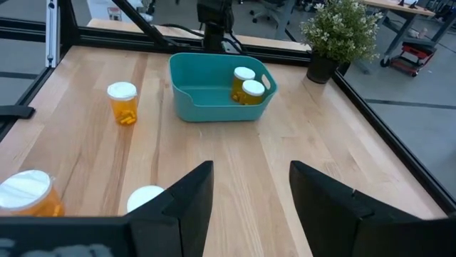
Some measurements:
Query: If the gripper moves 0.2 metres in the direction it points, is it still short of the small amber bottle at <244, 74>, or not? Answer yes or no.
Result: yes
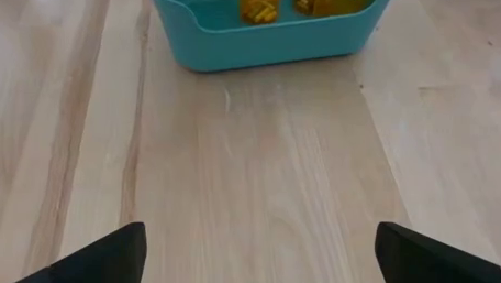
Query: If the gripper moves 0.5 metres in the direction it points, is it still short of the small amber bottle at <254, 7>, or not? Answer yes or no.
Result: no
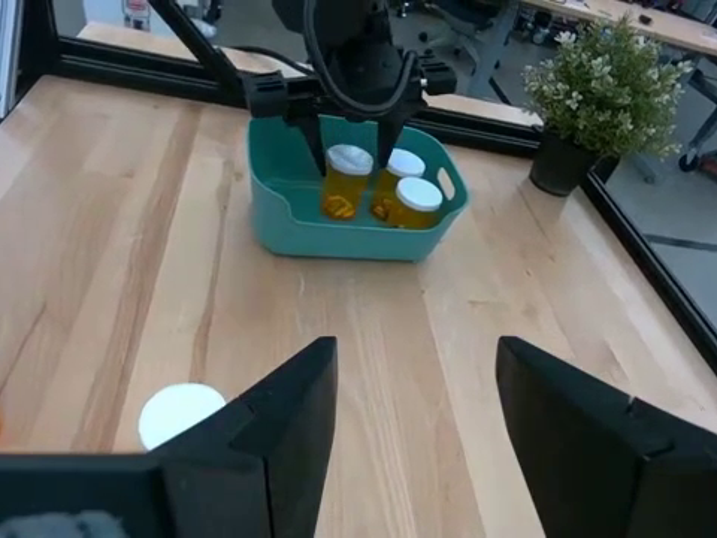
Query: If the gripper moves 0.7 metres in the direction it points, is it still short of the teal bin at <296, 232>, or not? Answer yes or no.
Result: no
